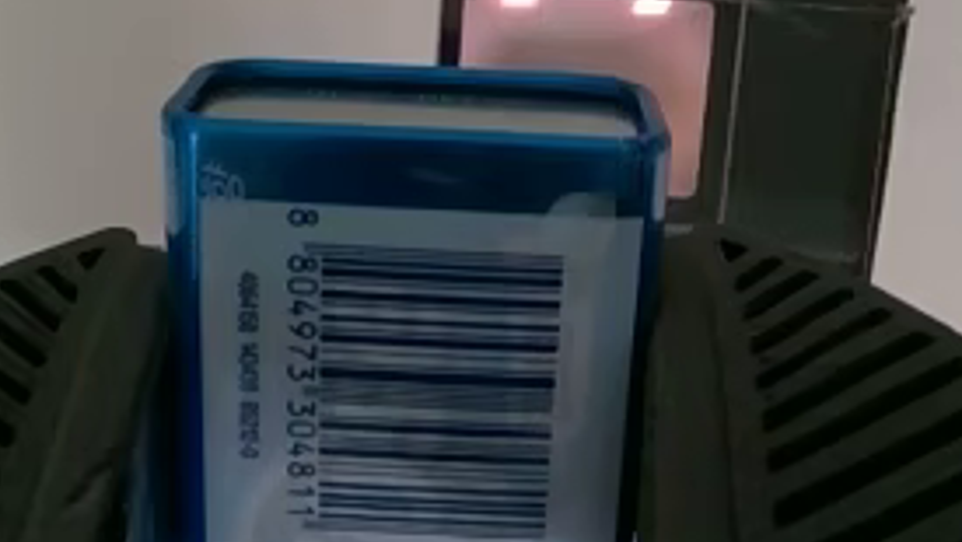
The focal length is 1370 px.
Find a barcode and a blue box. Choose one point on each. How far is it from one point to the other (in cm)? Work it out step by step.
Barcode: pixel (439, 340), depth: about 11.1 cm
Blue box: pixel (414, 253), depth: about 11.0 cm
Gap across the image: about 0.7 cm
Depth gap = 11.1 - 11.0 = 0.1 cm
Distance = sqrt(gap across the image^2 + depth gap^2) = sqrt(0.7^2 + 0.1^2) = 0.7 cm
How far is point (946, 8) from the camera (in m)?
0.206
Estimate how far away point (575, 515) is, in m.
0.115
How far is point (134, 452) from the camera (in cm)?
9.6
